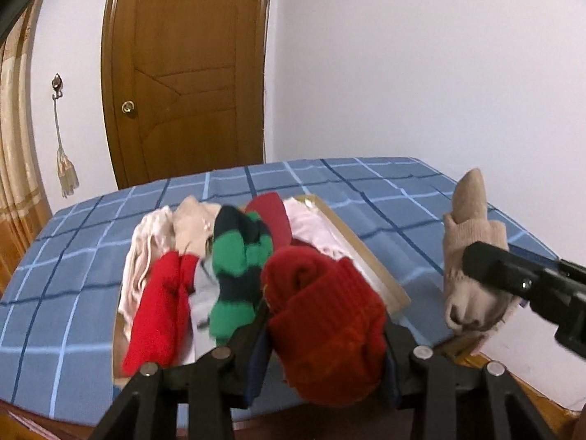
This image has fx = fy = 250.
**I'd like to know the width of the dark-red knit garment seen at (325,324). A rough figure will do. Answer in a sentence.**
For the dark-red knit garment seen at (325,324), the width is 48 millimetres.

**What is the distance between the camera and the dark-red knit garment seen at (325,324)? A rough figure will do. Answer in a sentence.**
In this image, the depth of the dark-red knit garment seen at (325,324) is roughly 90 millimetres.

